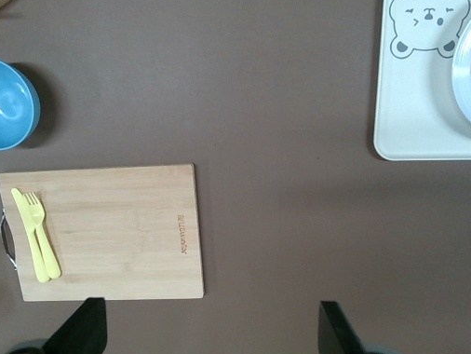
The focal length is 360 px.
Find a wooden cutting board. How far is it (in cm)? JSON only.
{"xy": [122, 226], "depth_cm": 61.0}
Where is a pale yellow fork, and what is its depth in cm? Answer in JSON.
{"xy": [37, 211], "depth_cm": 60.2}
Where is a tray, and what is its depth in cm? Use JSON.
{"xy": [422, 125], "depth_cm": 56.2}
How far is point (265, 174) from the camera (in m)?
0.593
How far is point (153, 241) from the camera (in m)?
0.614
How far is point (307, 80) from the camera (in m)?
0.556
